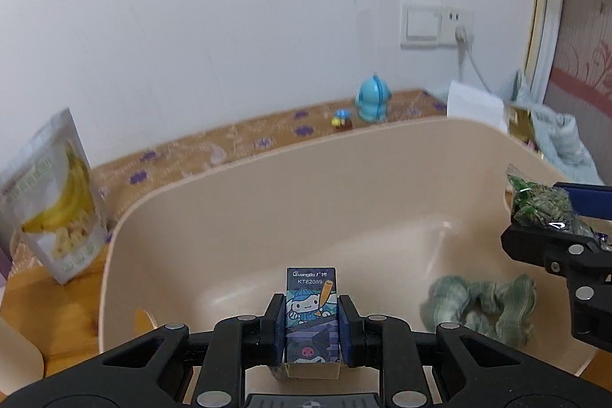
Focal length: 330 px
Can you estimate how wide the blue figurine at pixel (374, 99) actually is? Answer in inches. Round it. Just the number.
2

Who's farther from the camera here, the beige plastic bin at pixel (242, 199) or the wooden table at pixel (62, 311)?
wooden table

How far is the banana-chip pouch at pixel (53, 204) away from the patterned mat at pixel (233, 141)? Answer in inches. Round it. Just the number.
11

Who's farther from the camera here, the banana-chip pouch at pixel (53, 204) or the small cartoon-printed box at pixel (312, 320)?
banana-chip pouch

